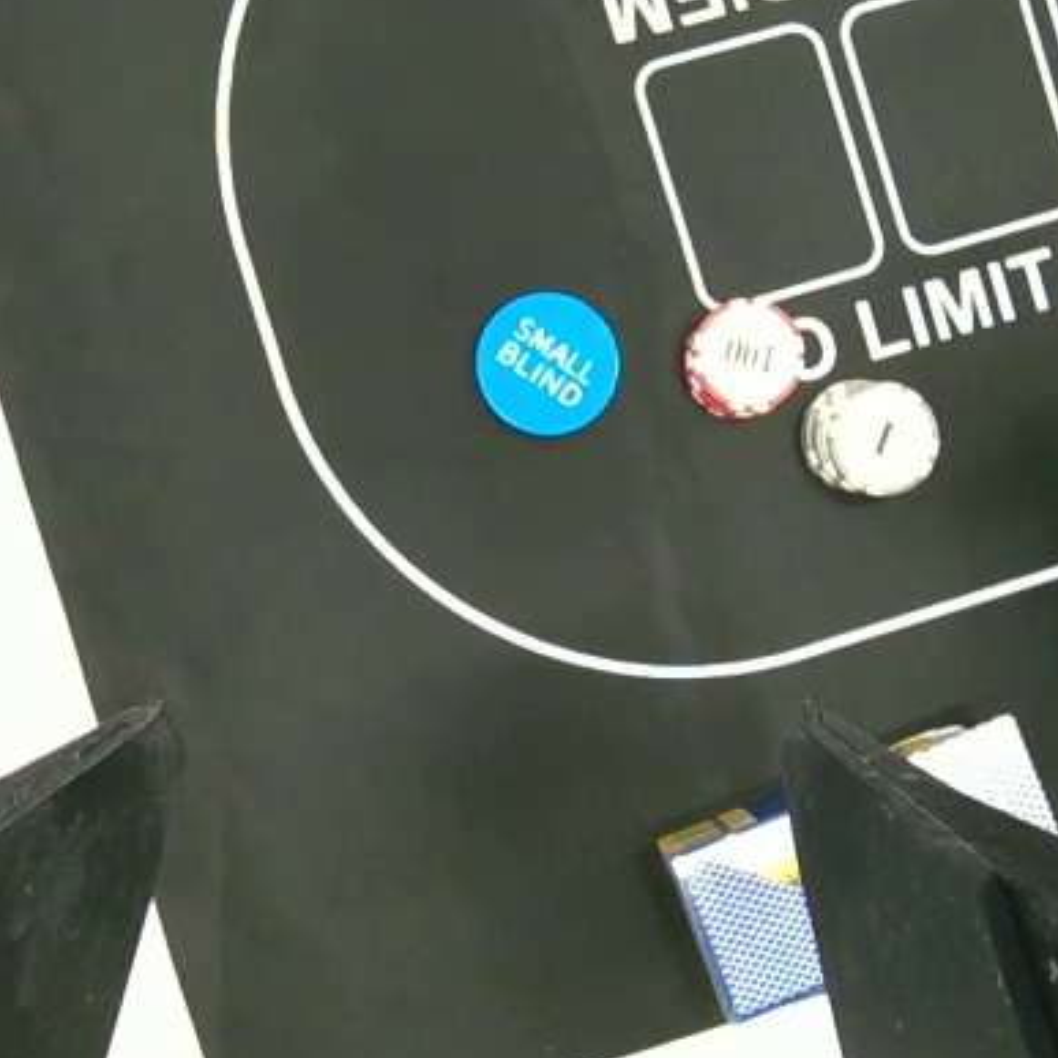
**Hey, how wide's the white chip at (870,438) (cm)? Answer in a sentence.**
It's about 4.8 cm across.

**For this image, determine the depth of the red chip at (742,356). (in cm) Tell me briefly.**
Somewhere near 37.5 cm.

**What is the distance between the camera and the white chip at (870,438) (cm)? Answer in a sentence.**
I'd estimate 37.5 cm.

